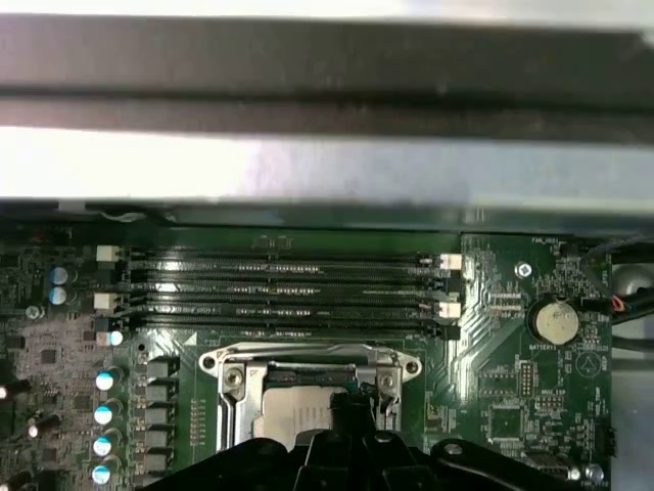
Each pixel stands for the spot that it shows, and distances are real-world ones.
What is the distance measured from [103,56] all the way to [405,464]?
0.11m

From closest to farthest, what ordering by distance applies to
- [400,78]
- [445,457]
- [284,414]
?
[400,78]
[445,457]
[284,414]

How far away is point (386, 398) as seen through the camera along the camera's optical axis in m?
0.18

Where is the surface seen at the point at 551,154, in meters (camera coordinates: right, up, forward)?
(0.023, 0.010, 0.040)

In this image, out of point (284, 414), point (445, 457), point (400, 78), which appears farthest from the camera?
point (284, 414)

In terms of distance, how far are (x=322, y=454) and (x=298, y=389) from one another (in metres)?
0.08

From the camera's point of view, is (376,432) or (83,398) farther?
(83,398)

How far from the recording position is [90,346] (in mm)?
189

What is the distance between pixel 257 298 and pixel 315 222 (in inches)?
1.77

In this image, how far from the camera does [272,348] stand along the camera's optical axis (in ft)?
0.62

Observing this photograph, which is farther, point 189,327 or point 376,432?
point 189,327

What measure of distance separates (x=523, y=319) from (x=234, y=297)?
0.451 ft

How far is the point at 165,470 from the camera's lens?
0.610ft

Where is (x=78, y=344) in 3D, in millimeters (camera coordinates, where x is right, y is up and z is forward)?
(-116, -44, 189)

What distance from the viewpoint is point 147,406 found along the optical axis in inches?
7.28

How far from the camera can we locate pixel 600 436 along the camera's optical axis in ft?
0.62

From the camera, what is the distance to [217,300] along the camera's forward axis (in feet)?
0.62

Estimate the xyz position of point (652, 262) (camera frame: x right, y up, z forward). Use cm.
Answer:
(17.2, -0.6, 21.0)

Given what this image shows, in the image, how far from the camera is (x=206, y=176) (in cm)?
4.0

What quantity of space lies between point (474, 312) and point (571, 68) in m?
0.17

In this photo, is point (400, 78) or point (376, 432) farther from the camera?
point (376, 432)

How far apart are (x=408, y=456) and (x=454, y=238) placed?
0.11 meters

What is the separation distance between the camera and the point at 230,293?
0.619 feet
